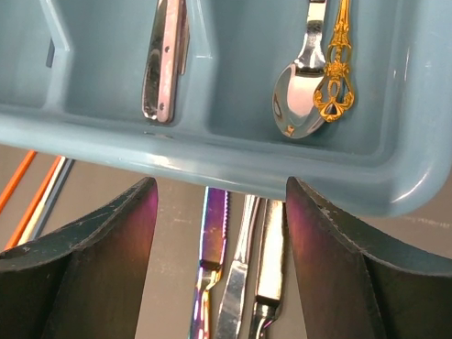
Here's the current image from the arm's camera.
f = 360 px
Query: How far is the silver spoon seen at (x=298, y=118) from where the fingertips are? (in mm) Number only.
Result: 100
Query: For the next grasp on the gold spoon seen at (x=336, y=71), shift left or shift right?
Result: right
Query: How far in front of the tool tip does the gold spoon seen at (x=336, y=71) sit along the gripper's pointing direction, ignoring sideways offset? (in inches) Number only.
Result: 4.0
